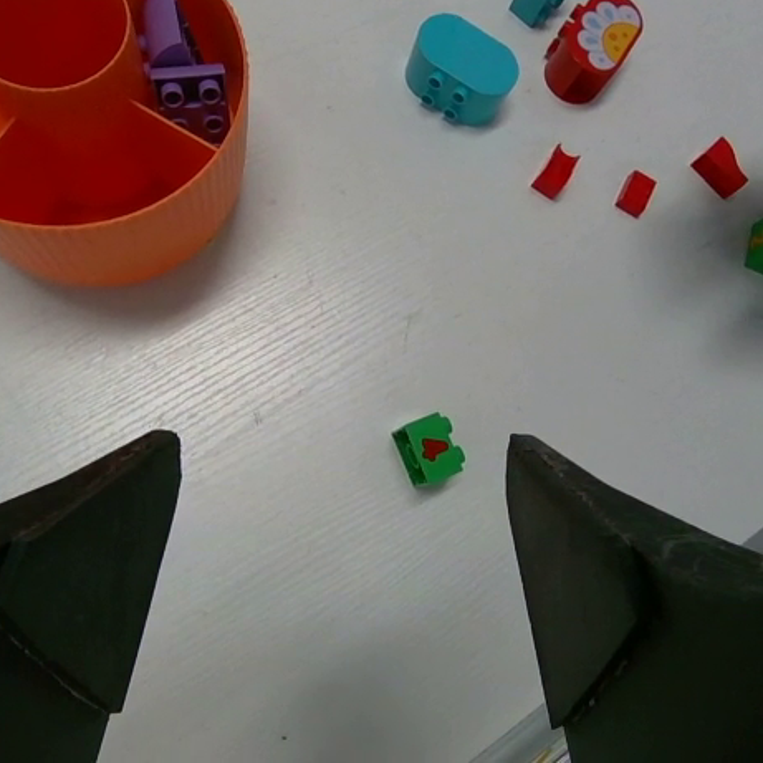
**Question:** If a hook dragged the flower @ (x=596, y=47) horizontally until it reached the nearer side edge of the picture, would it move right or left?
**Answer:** right

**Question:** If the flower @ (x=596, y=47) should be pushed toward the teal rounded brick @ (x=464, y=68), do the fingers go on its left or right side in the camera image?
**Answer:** right

